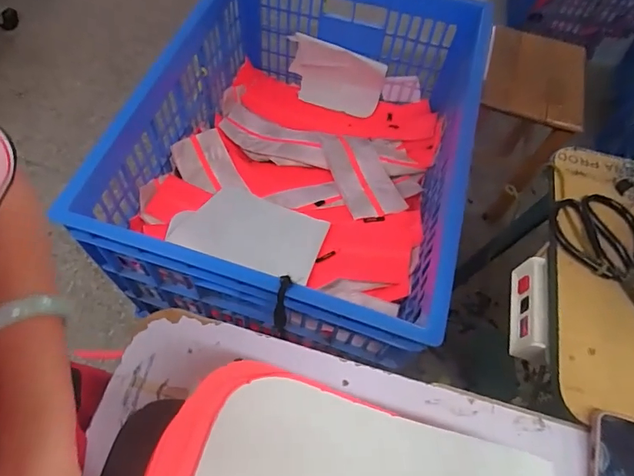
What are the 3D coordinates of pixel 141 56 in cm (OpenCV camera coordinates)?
(-65.0, -67.2, 159.2)

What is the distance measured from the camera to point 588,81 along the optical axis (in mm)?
1782

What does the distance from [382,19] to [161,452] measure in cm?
105.5

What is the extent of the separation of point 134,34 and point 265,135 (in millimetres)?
859

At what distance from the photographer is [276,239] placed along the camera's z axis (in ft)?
3.111

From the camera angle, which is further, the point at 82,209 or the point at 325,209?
the point at 325,209

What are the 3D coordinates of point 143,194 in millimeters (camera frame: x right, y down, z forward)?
(-355, -90, 897)

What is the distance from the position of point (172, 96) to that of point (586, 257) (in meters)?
0.773

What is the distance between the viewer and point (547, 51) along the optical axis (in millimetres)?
1084

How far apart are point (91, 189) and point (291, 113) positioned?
0.700 metres

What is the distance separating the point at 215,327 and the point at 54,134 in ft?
3.863

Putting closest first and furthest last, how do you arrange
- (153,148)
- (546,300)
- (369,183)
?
(546,300)
(153,148)
(369,183)

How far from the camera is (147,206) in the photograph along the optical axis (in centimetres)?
91.3

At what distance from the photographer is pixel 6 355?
28.2cm

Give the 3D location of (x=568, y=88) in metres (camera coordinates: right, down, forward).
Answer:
(0.544, -0.329, 1.003)

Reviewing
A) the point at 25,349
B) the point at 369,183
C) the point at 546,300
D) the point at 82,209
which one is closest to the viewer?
the point at 25,349

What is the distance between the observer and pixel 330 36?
113.8cm

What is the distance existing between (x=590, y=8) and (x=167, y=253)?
1796mm

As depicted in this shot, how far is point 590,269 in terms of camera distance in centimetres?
52.0

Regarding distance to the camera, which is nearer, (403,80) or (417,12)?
(417,12)

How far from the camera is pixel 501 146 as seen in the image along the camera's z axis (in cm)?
131.8

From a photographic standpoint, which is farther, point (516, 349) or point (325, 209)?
point (325, 209)

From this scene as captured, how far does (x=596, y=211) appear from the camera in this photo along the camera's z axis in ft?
1.827
